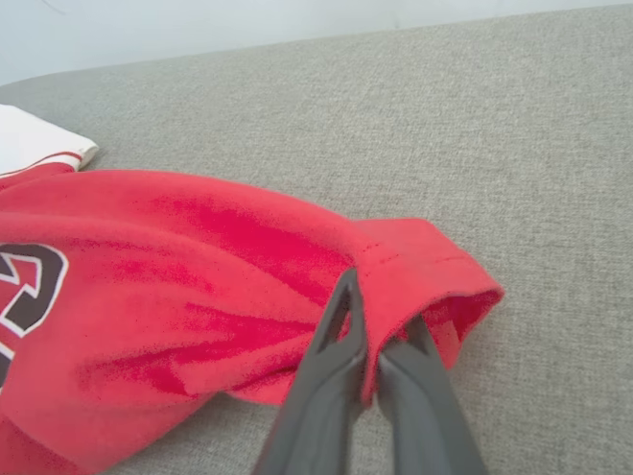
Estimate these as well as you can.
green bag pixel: green bag not found
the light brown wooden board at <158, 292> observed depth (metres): no light brown wooden board in this image
the spot at pixel <459, 58> observed depth (metres): 0.26
